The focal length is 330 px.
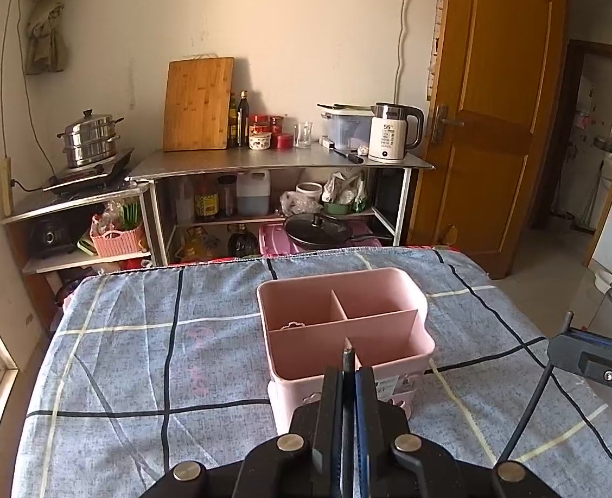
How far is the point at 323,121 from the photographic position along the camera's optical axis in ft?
5.205

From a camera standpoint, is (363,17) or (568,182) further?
(568,182)

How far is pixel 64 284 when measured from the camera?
52.43 inches

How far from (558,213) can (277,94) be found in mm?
3033

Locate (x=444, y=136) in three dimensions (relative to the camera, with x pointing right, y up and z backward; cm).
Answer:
(60.2, 52.6, -135.3)

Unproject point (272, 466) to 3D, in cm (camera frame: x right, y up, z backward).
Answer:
(-1.0, -5.0, -6.6)

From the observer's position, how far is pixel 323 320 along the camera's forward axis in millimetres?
331

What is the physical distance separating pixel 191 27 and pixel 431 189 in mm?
1394

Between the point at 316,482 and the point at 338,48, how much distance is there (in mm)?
1717

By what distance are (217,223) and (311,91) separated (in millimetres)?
777

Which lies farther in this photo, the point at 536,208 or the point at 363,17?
the point at 536,208

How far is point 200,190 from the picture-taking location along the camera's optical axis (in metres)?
1.498

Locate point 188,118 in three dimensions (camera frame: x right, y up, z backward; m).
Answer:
(-0.553, 0.609, -1.401)

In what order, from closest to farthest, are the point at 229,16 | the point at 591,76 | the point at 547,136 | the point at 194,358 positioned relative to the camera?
1. the point at 194,358
2. the point at 229,16
3. the point at 547,136
4. the point at 591,76

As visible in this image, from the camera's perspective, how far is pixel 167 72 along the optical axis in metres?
1.332

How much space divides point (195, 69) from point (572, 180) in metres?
3.518

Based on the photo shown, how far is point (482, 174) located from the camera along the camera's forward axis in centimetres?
148.4

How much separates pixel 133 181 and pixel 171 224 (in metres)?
0.365

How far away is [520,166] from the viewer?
1.498m

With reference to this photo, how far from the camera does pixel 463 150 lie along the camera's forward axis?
1402 millimetres

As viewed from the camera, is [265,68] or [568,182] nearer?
[265,68]

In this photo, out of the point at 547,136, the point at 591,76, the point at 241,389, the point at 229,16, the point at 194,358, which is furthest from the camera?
the point at 591,76

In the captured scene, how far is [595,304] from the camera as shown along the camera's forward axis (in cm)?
166.8
